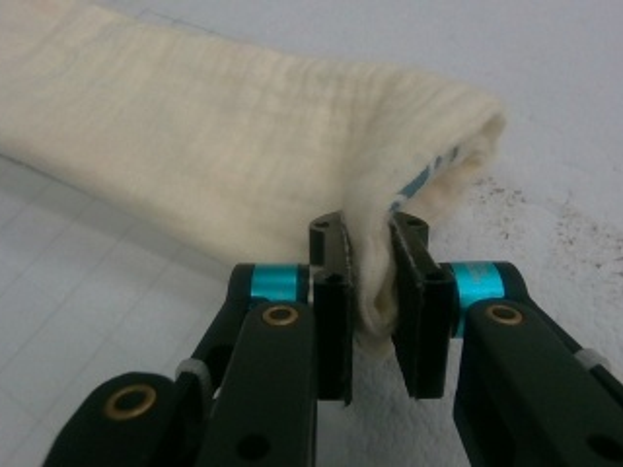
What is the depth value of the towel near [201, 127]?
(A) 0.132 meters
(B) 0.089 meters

(A) 0.132 meters

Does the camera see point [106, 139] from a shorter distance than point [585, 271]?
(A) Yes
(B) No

(B) No

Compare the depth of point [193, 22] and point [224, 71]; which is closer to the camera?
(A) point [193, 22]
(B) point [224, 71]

(B) point [224, 71]

